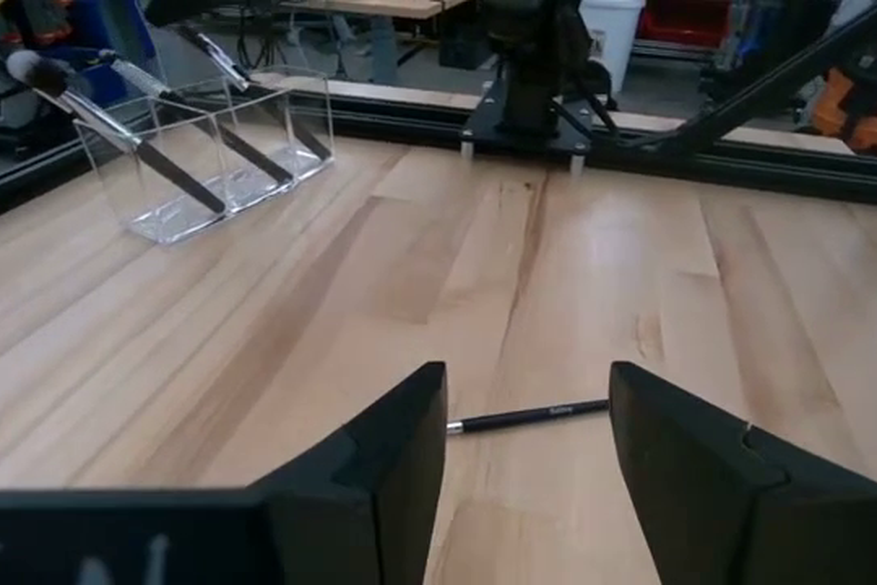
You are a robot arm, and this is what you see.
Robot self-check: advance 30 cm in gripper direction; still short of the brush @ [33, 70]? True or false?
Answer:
false
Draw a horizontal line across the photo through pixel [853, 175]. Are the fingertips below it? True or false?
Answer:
True.
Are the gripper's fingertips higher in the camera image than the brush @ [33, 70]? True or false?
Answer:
False.
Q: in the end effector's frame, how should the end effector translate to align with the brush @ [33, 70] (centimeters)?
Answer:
You'd go 27.4 cm to the left and 7.6 cm up.
